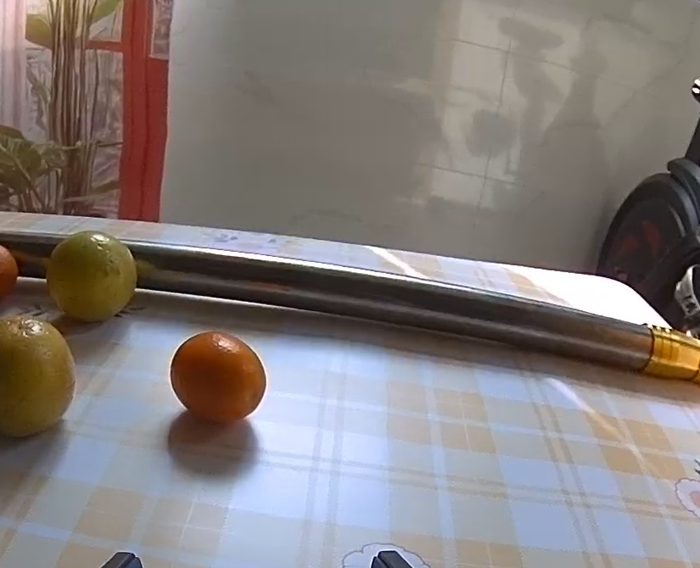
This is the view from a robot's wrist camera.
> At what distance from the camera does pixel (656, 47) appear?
Around 130.9 cm
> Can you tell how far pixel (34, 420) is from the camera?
Around 21.6 cm
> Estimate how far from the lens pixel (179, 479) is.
Around 21.8 cm
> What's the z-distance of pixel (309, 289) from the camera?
Around 35.2 cm
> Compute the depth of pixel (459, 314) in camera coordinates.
Around 35.7 cm
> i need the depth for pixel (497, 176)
Around 146.0 cm
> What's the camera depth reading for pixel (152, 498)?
Around 20.6 cm
